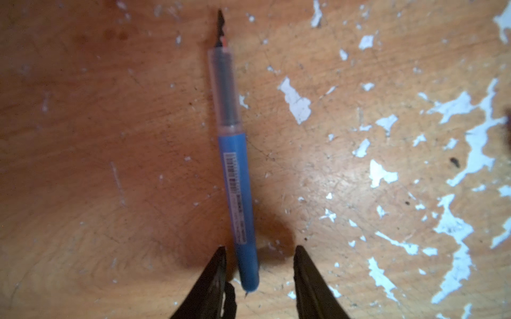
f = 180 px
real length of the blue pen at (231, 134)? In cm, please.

Best guess, 12.1 cm.

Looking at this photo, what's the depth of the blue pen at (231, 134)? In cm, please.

Close to 7.6 cm.

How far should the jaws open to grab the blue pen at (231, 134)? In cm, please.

Something like 1.2 cm.

